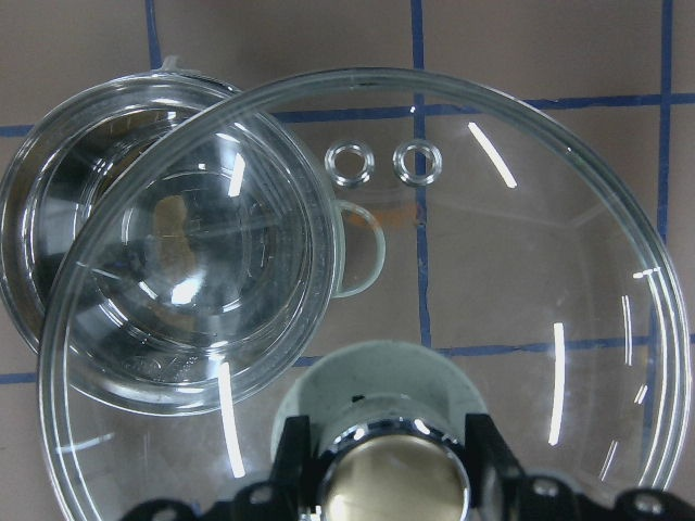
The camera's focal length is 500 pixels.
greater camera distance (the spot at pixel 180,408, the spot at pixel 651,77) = the spot at pixel 651,77
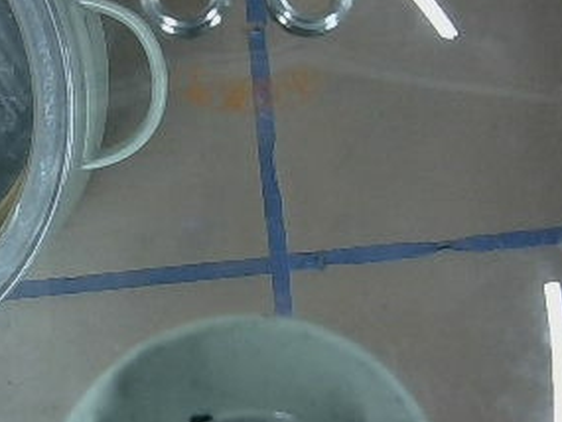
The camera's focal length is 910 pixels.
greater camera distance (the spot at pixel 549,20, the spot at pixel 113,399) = the spot at pixel 549,20
